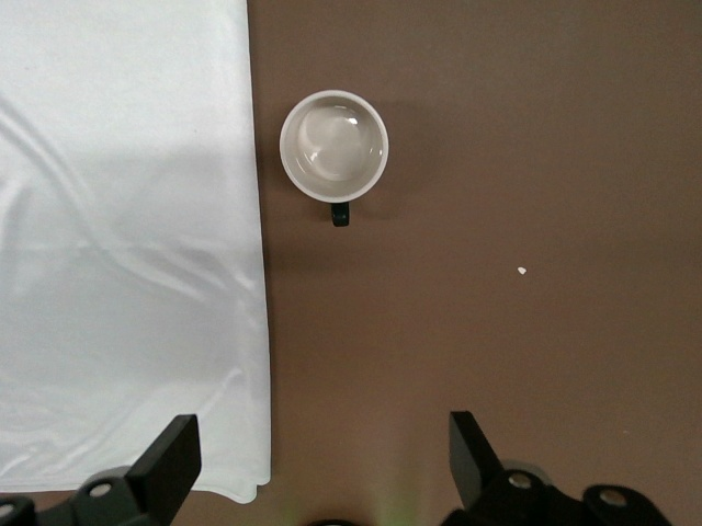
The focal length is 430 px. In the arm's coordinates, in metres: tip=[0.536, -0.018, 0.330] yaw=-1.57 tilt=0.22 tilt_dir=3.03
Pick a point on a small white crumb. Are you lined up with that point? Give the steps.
Small white crumb: at (522, 271)
Going straight down, the gripper lands at: (347, 220)
Error right in the picture ≈ 0.205 m
Error up in the picture ≈ -0.064 m
Picture right, in the arm's axes = (cos(yaw), sin(yaw)) = (cos(-1.57), sin(-1.57)) = (0.001, -1.000)
Picture up, in the arm's axes = (-sin(yaw), cos(yaw)) = (1.000, 0.001)
Move = error right × picture right + error up × picture up = 0.205 × (0.001, -1.000) + (-0.064) × (1.000, 0.001) = (-0.064, -0.205) m
New position = tip + move = (0.536, -0.018) + (-0.064, -0.205) = (0.472, -0.223) m
Distance to move = √((-0.064)² + (-0.205)²) = 0.215 m
Lined up (within 0.02 m)? 0.215 ≥ 0.02, so no
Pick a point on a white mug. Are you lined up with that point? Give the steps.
White mug: at (333, 147)
Going straight down, the gripper lands at: (347, 220)
Error right in the picture ≈ -0.013 m
Error up in the picture ≈ 0.079 m
Picture right, in the arm's axes = (cos(yaw), sin(yaw)) = (cos(-1.57), sin(-1.57)) = (0.001, -1.000)
Picture up, in the arm's axes = (-sin(yaw), cos(yaw)) = (1.000, 0.001)
Move = error right × picture right + error up × picture up = -0.013 × (0.001, -1.000) + 0.079 × (1.000, 0.001) = (0.079, 0.013) m
New position = tip + move = (0.536, -0.018) + (0.079, 0.013) = (0.615, -0.005) m
Distance to move = √(0.079² + 0.013²) = 0.080 m
Lined up (within 0.02 m)? 0.080 ≥ 0.02, so no
